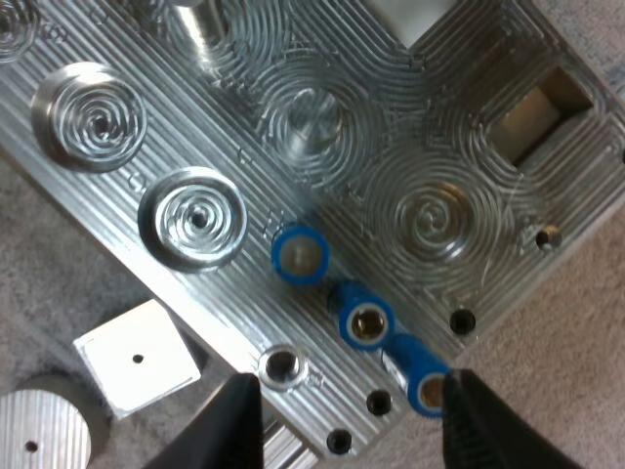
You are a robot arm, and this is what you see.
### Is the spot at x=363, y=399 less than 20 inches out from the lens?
Yes

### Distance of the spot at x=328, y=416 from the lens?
Estimated at 23.3 centimetres.

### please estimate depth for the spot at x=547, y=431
The camera is 30.3 centimetres from the spot at x=547, y=431.

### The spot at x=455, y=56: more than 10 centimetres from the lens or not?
Yes

